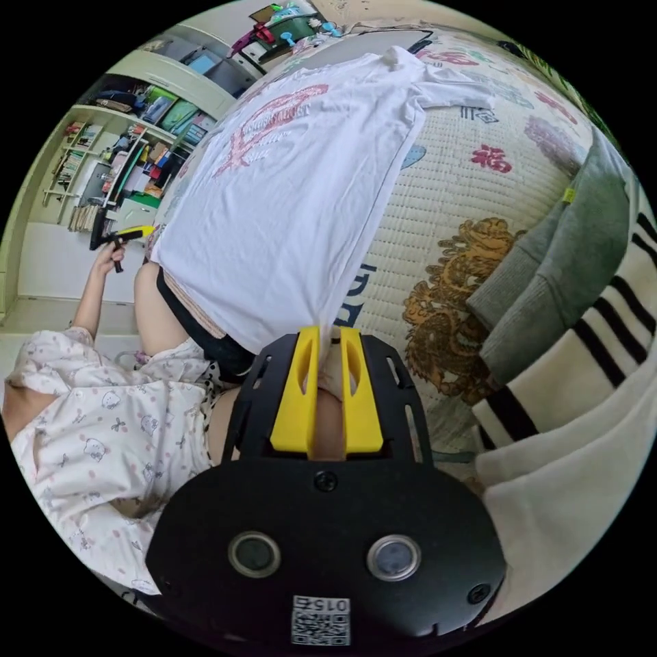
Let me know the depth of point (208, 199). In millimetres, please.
405mm

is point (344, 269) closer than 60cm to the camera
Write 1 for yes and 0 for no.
1

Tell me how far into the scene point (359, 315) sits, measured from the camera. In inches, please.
9.6in

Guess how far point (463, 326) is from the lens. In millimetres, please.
183mm

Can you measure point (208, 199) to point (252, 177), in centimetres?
19.9cm

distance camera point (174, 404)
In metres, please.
0.455m

